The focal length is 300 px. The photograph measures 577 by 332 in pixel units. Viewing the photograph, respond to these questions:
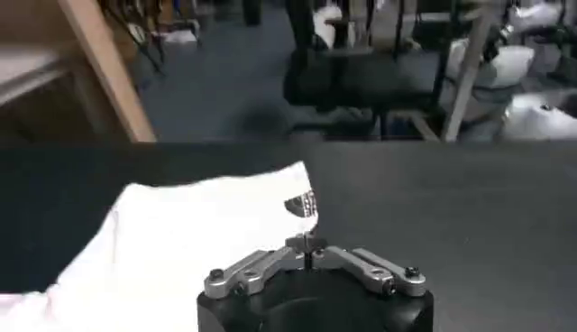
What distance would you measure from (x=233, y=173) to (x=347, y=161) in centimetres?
13.0

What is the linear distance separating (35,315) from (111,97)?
0.81m

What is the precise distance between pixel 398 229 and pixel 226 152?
0.22 m

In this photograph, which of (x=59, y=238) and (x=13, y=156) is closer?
(x=59, y=238)

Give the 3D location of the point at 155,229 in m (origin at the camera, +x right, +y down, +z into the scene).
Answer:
(-0.123, 0.054, 0.267)

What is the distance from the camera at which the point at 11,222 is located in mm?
288

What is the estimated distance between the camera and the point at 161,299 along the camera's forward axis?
211mm

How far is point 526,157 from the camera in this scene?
1.043 feet

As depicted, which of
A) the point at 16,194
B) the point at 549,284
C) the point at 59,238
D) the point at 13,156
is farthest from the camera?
the point at 13,156

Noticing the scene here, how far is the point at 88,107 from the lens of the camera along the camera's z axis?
99.2 cm

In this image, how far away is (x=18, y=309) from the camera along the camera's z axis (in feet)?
0.69

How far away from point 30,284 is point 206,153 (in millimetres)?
204

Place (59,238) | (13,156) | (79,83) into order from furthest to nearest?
(79,83) → (13,156) → (59,238)

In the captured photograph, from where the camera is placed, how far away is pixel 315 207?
0.28 meters

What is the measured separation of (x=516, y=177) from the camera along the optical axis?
0.29 meters

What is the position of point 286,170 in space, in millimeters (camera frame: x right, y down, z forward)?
(-5, 1, 325)

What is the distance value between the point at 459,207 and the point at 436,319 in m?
0.12

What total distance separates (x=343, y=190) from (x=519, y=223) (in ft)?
0.49

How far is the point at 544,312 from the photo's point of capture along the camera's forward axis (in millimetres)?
185

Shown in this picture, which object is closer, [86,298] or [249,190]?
[86,298]

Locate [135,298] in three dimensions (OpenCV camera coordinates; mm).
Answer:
(-114, 94, 214)

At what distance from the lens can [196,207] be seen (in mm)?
288

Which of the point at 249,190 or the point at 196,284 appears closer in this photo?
the point at 196,284
